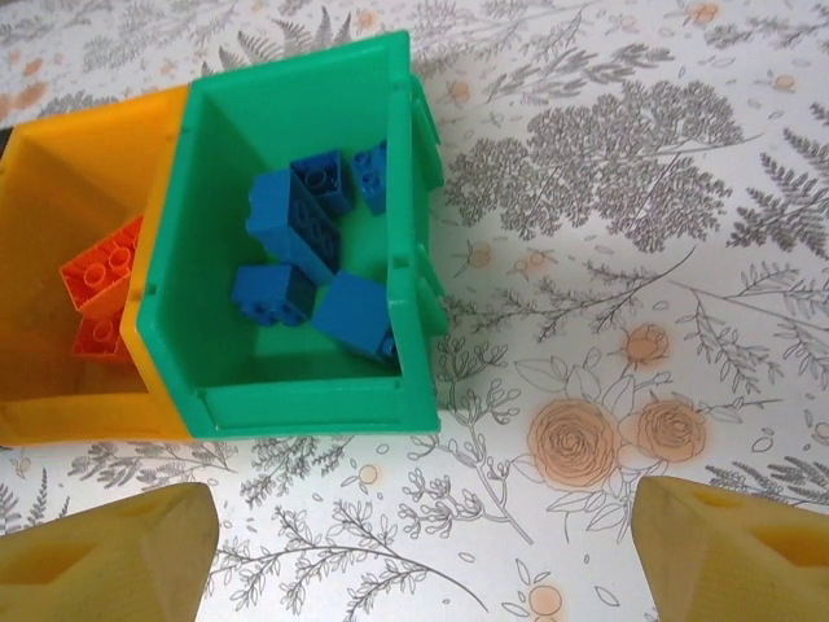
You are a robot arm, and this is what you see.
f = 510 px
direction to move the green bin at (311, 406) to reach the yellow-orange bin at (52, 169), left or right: left
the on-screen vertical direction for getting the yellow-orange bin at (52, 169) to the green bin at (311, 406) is down
